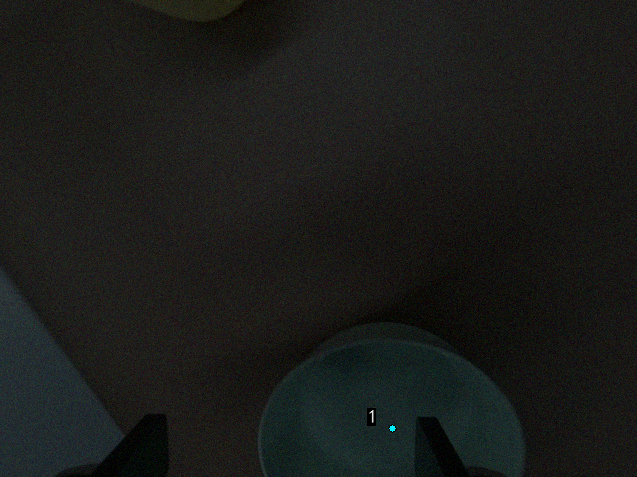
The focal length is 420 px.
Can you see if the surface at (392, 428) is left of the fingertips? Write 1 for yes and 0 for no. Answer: 0
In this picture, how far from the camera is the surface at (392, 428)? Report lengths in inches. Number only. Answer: 9.0
